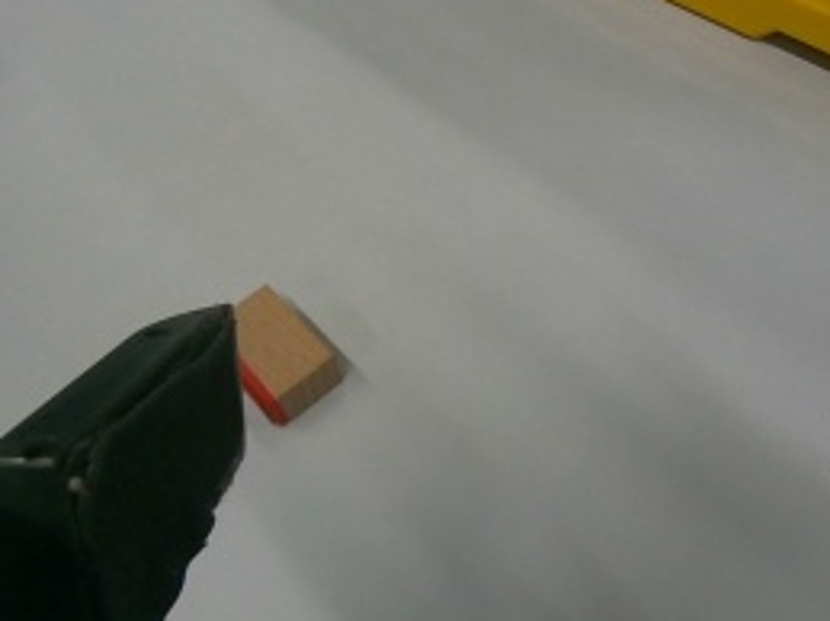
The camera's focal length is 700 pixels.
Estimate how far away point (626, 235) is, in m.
0.232
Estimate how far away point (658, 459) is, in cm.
19.0
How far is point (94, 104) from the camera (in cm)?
28.7
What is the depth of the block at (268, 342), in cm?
21.3
